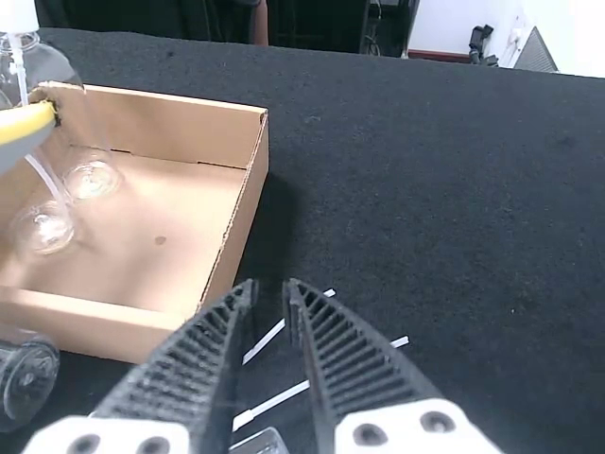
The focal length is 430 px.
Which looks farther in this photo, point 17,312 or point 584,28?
point 584,28

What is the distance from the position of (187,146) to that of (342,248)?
0.12 m

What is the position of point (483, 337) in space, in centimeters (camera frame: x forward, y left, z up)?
(22.5, -9.7, -6.0)

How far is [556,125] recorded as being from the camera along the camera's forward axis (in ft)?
1.09

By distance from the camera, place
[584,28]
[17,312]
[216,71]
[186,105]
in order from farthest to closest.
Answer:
1. [584,28]
2. [216,71]
3. [186,105]
4. [17,312]

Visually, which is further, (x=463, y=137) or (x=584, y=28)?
(x=584, y=28)

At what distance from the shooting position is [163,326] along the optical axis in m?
0.17

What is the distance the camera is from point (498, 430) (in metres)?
0.20

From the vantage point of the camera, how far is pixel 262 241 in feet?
0.85

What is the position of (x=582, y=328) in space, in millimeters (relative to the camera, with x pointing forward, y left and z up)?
(229, -152, -56)

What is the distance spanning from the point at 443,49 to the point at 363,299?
1812 millimetres

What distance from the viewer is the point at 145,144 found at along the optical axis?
0.962 feet

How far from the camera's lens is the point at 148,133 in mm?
287

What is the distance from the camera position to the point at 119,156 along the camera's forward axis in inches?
11.74

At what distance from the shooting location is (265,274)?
0.802ft

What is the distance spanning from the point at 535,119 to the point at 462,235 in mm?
139

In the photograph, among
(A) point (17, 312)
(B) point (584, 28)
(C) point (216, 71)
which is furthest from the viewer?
(B) point (584, 28)

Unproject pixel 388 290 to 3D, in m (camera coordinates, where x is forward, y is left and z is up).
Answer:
(0.240, -0.051, -0.038)

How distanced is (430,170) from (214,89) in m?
0.19

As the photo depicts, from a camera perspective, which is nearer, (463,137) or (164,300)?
(164,300)

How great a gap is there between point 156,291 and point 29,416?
0.259 feet

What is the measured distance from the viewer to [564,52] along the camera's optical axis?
0.97 metres

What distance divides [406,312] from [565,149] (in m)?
0.19
